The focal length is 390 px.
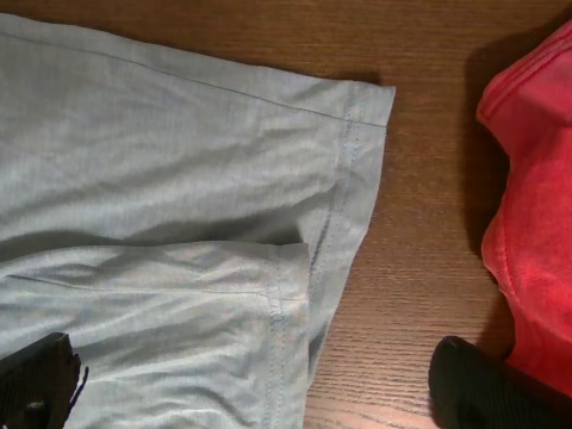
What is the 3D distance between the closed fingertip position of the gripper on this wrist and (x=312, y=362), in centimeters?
12.9

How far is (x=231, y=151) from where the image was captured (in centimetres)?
20.2

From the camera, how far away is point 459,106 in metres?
0.211

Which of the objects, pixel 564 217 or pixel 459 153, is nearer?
pixel 564 217

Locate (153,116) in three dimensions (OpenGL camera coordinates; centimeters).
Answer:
(-7.0, 5.2, -19.8)

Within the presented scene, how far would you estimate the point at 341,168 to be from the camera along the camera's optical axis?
0.678 ft

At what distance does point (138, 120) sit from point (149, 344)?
120mm

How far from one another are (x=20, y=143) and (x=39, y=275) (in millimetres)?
71

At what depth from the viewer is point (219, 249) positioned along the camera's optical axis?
19.8 cm

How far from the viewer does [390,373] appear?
0.218 meters

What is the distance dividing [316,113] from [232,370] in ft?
0.471

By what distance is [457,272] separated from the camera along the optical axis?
21.7 cm

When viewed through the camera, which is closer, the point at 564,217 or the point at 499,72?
the point at 564,217

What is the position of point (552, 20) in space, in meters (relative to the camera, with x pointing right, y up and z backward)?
(0.138, 0.101, -0.211)

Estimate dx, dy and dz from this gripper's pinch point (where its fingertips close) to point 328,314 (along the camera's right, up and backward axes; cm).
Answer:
(3.1, -1.9, -11.8)

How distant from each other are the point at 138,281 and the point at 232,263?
0.170 feet

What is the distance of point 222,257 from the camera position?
19.8cm

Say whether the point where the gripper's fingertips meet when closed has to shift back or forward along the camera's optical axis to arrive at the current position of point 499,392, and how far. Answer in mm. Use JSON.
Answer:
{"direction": "back", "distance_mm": 20}

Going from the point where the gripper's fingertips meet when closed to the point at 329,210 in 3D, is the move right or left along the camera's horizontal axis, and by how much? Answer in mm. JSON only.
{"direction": "right", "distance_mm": 31}

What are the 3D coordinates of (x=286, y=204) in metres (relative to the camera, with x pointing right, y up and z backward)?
(0.000, 0.005, -0.206)

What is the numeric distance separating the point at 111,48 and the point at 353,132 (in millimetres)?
134

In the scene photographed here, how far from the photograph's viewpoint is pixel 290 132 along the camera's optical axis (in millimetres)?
204

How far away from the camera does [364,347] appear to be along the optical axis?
216 millimetres

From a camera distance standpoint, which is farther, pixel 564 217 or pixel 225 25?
pixel 225 25

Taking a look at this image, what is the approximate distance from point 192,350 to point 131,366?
1.34 inches
